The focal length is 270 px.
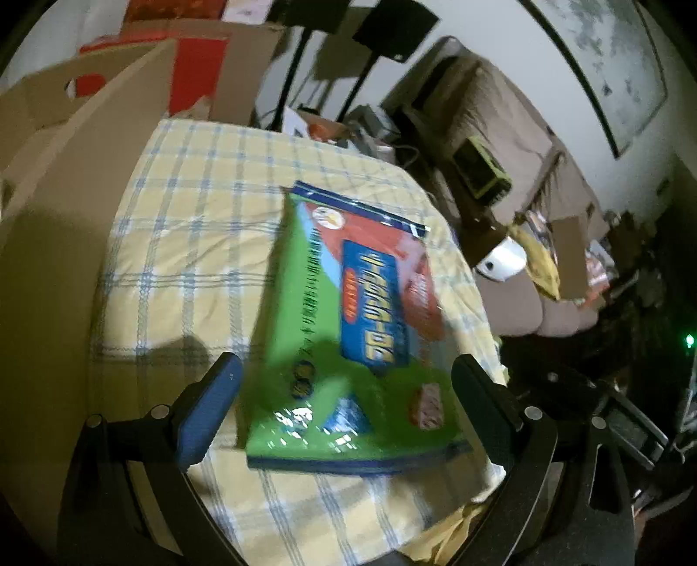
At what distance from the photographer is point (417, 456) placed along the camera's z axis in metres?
0.135

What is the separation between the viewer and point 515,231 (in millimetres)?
889

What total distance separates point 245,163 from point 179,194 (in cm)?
7.5

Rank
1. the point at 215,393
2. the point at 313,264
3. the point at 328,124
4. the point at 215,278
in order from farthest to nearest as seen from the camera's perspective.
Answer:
the point at 328,124
the point at 313,264
the point at 215,278
the point at 215,393

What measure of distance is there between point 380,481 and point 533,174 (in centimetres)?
118.7

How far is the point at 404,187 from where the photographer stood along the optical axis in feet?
1.063

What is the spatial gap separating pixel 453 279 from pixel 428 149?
0.514 m

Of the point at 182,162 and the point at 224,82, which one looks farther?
the point at 224,82

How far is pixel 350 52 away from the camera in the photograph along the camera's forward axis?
69.4 centimetres

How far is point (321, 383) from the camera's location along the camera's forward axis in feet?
0.445

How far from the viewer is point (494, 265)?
62.2cm

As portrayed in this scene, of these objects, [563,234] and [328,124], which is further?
[563,234]

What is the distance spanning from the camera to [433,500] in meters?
0.131

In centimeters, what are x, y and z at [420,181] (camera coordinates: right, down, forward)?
(19.2, -25.9, 64.8)

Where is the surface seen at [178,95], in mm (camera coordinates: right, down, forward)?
(-321, -355, 347)

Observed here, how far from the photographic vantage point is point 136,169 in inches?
6.45

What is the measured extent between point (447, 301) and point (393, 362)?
0.112 metres
